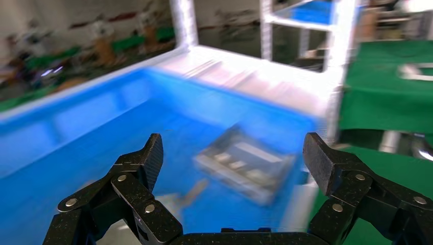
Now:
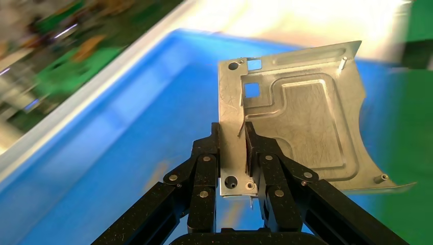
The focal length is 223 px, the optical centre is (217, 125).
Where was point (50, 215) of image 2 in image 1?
out of view
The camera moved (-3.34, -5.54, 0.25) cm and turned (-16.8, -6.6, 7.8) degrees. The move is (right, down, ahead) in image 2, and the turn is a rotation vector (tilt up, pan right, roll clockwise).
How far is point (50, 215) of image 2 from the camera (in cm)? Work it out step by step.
Same point in image 1: out of view, so can't triangulate
Estimated depth ≈ 27.9 cm
